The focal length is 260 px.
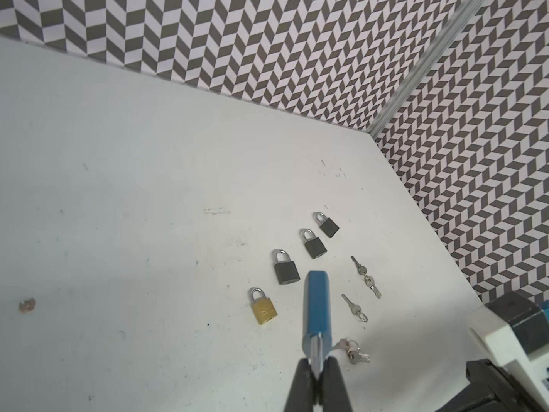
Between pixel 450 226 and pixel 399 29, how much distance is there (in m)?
0.507

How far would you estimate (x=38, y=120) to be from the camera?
1.214ft

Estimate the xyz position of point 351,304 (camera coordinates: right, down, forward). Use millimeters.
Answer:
(123, 147, 387)

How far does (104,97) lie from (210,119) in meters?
0.157

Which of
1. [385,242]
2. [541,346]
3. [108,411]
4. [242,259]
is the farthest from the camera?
[385,242]

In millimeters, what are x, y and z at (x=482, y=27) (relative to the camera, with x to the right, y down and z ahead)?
(533, -429, 630)

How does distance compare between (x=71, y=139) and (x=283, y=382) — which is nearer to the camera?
(x=283, y=382)

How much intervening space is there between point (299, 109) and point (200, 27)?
0.983 feet

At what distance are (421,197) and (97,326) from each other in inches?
31.99

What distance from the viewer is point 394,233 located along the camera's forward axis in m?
0.567

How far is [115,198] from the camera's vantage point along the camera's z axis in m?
0.344

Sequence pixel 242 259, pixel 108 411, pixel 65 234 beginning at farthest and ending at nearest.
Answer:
pixel 242 259, pixel 65 234, pixel 108 411

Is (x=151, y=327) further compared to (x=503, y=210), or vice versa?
(x=503, y=210)

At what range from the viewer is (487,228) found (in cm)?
61.4

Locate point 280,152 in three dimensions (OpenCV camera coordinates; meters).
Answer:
(0.019, -0.101, 0.557)

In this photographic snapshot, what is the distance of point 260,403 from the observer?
0.264m

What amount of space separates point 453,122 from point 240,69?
58.2 cm

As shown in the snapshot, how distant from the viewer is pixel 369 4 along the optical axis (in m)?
0.578

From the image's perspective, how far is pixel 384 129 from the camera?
0.866 metres

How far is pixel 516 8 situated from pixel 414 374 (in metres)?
0.800

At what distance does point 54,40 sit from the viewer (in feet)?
1.560

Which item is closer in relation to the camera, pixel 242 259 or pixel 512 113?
pixel 242 259

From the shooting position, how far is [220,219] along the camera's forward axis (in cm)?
38.9
